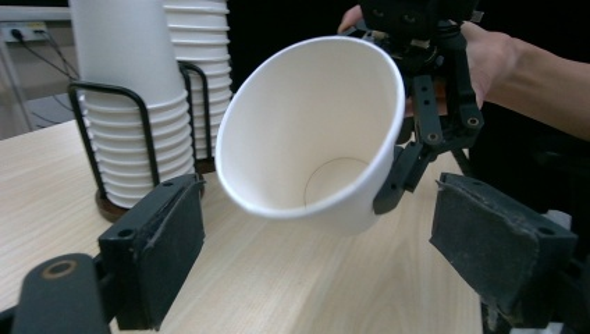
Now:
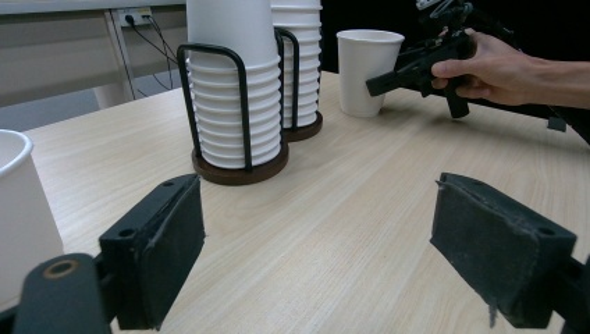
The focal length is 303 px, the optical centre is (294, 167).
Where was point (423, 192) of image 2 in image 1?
hidden
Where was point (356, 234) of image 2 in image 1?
[273, 263]
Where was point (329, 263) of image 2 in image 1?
[246, 298]
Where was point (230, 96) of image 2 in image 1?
[133, 136]
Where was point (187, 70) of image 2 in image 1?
[81, 108]
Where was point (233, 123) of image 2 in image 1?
[138, 162]
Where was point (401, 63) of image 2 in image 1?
hidden
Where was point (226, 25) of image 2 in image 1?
[122, 64]
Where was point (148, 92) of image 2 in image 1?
[47, 116]
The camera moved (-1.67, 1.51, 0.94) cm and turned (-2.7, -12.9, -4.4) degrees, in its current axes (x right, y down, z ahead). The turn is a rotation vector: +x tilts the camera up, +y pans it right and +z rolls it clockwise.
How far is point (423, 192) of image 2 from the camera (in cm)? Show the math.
Same point in image 1: hidden, so can't triangulate
Depth: about 29.7 cm
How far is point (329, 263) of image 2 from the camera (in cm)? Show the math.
Same point in image 1: (246, 298)
Lens distortion: small
Corrected for the turn = (246, 298) rotated by (2.7, 12.9, 4.4) degrees = (306, 278)
Shift in x = 306 - 329 = -23 px
Pixels from centre = 306 - 294 = 12 px
Depth = (focal length * move right - pixels from centre * move ahead) / shift = (303 * (-1.67) - 12 * 0.94) / (-23) = (-506.01 - 11.28) / (-23) = -517.29 / (-23) = 22.5 cm
